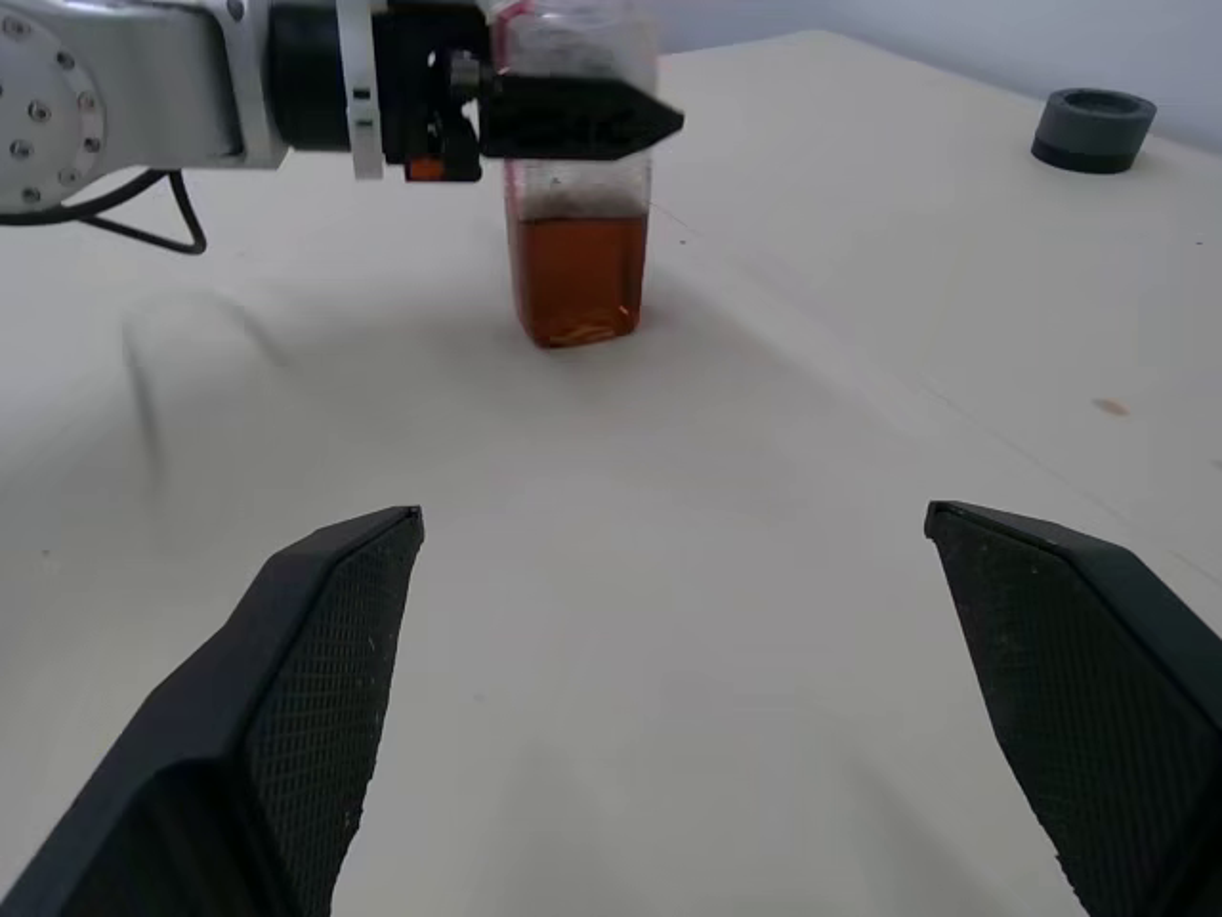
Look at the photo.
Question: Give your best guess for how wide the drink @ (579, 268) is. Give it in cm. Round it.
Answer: I'd estimate 5cm.

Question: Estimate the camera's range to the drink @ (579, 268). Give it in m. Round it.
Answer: Looks like 0.32m.

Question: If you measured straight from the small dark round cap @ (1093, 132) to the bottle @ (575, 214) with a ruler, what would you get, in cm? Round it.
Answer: Roughly 39cm.

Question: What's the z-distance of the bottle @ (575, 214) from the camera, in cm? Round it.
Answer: It's roughly 30cm from the lens.

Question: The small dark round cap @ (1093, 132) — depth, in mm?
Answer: Roughly 481mm.

